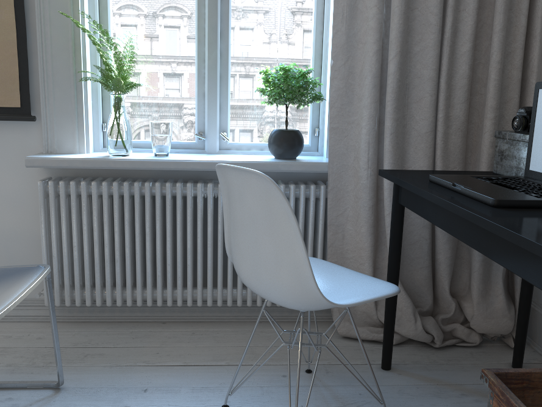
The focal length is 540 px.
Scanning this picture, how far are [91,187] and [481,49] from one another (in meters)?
1.67

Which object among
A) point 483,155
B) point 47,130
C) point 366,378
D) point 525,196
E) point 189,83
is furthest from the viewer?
point 189,83

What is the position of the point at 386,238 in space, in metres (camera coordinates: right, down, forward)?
(0.48, 0.15, 2.26)

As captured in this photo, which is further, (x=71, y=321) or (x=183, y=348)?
(x=71, y=321)

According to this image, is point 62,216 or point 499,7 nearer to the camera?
point 499,7

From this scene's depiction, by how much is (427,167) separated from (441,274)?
0.45 m

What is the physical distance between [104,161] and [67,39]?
1.76 ft

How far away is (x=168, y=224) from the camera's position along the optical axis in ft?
7.45

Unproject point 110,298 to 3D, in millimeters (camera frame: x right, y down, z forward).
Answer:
(-692, 406, 2312)

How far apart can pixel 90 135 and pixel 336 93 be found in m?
1.07

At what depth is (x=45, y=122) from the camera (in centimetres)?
227

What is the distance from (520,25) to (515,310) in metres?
1.14

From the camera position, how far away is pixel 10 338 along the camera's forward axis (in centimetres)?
223

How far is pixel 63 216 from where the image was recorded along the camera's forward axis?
2.23 m

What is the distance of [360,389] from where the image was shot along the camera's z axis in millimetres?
1914

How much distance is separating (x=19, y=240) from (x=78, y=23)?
0.98 m

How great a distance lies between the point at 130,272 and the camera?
7.54 ft

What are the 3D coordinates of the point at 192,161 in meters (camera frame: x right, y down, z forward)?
(-0.32, -0.17, 2.19)

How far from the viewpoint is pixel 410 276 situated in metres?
2.24

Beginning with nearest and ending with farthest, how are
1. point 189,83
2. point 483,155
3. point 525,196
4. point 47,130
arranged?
point 525,196
point 483,155
point 47,130
point 189,83

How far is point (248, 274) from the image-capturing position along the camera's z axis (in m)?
1.56

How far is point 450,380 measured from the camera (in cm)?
200

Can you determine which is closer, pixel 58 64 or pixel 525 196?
pixel 525 196
